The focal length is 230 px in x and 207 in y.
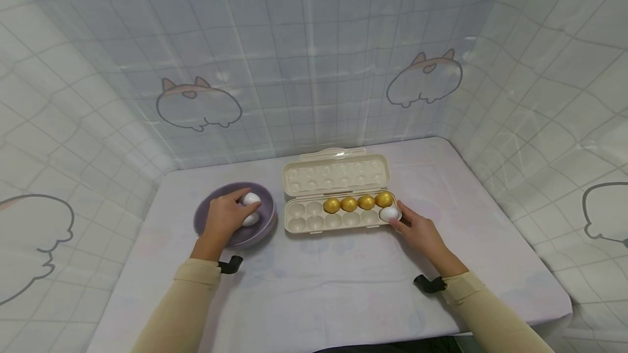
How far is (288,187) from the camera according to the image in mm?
658

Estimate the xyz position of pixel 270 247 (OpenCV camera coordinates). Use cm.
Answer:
(-13.5, 20.5, 59.2)

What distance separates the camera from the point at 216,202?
0.486 metres

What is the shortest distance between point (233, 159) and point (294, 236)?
1.273 feet

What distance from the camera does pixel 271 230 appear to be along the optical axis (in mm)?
607

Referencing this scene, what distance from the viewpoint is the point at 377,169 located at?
661 millimetres

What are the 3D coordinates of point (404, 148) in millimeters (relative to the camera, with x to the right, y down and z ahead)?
(282, -110, 787)

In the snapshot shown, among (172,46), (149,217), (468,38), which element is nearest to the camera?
(172,46)

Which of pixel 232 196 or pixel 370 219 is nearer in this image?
pixel 232 196

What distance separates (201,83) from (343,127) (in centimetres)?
40.6

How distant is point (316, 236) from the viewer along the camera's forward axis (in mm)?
594

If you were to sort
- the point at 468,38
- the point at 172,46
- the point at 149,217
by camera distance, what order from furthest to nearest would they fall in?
the point at 149,217 > the point at 468,38 > the point at 172,46

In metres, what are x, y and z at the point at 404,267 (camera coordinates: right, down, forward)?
(0.189, 0.235, 0.529)

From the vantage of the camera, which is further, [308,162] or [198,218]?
[308,162]

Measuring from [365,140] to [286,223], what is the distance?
0.411m

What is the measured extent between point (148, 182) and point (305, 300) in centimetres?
64.7

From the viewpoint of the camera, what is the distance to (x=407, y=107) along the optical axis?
691 millimetres

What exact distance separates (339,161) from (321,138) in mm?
141

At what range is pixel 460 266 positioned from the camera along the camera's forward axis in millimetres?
448

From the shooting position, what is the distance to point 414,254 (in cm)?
51.0

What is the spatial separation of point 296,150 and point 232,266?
451 mm

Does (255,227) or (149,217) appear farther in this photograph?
(149,217)

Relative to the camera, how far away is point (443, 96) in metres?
0.674
